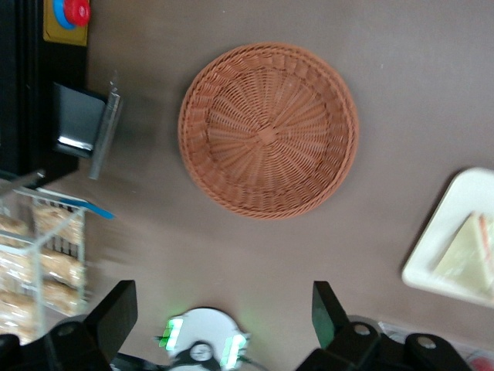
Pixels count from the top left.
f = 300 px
left or right the basket at (267, 128): right
gripper advance to level with the basket at (267, 128): 37.7 centimeters
the basket at (267, 128) vertical misalignment, end effector frame: 9.7 centimeters up
